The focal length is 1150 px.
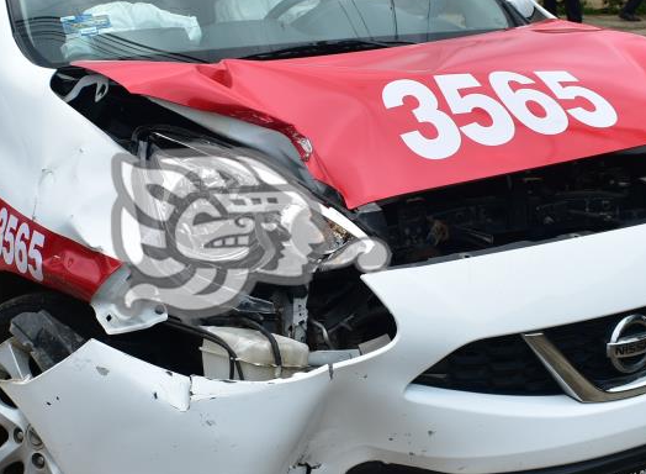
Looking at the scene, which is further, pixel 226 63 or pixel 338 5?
pixel 338 5

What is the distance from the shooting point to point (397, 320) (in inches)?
82.1

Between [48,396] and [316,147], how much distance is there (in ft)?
2.44

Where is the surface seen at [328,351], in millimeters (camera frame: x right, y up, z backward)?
(9, -211, -2133)

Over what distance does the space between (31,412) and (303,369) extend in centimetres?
66

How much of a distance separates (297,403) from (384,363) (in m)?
0.17

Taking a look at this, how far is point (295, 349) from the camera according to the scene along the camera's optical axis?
2.09 meters

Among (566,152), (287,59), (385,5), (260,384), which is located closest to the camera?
(260,384)

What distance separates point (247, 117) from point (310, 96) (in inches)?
5.8

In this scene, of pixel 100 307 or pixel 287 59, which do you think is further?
pixel 287 59

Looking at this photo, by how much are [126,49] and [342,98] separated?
80 cm

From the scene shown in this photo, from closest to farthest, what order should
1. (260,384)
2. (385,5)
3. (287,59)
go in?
(260,384), (287,59), (385,5)

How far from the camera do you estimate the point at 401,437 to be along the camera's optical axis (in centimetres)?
211

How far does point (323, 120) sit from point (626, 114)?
2.34 ft

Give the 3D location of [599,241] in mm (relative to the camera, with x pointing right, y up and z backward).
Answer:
(551, -8, -2331)

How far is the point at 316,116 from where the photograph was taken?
2397 mm

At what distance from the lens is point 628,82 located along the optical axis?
9.00 ft

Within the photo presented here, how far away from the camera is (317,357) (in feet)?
6.89

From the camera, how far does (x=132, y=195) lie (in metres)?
2.31

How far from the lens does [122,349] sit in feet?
7.19

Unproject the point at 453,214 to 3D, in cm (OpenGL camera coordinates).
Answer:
(29, 5, -257)

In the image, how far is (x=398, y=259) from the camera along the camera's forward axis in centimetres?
233

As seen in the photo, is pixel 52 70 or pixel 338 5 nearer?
pixel 52 70
